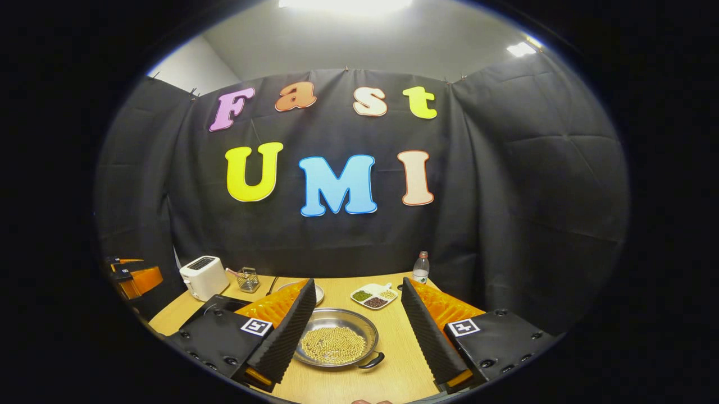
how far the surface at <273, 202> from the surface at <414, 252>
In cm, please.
76.0 cm
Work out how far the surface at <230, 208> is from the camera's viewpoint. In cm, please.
75.7 cm
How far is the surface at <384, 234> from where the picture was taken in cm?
86.0 cm
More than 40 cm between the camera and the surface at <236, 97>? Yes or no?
yes
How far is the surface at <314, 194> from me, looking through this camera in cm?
80.9 cm
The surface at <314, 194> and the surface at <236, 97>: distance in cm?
91.5 cm
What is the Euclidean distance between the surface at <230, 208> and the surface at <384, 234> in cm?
81.1 cm
